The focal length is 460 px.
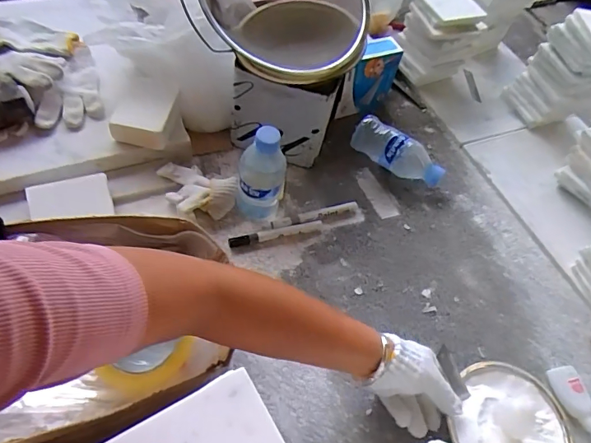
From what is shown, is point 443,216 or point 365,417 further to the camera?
point 443,216

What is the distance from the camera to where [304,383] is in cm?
58.5

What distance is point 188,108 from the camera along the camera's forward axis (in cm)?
74.8

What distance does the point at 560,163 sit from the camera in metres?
0.842

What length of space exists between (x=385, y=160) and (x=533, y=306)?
325 millimetres

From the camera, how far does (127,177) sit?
0.681 m

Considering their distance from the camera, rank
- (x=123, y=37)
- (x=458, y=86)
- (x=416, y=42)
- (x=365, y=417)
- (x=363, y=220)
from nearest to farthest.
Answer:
(x=365, y=417), (x=123, y=37), (x=363, y=220), (x=416, y=42), (x=458, y=86)

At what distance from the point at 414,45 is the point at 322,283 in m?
0.512

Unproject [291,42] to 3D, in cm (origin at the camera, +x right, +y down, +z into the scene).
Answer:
(-0.6, -27.1, 70.1)

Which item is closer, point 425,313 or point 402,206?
point 425,313

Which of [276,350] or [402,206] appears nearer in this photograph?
[276,350]

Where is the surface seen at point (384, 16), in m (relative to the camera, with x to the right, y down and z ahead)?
(0.178, -0.409, 0.922)

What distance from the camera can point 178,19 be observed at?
2.513ft

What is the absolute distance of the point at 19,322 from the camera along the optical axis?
0.240 meters

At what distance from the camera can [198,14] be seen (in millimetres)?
669

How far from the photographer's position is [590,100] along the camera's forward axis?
852 millimetres

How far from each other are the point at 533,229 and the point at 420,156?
9.20 inches

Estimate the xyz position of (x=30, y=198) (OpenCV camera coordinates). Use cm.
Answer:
(-35.6, -3.1, 62.1)

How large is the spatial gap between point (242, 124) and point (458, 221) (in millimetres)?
390

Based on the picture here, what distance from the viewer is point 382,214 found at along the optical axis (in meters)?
0.764

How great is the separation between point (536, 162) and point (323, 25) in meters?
0.476

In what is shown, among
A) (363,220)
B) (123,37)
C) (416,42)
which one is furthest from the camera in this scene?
(416,42)

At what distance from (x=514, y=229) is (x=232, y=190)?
474 millimetres
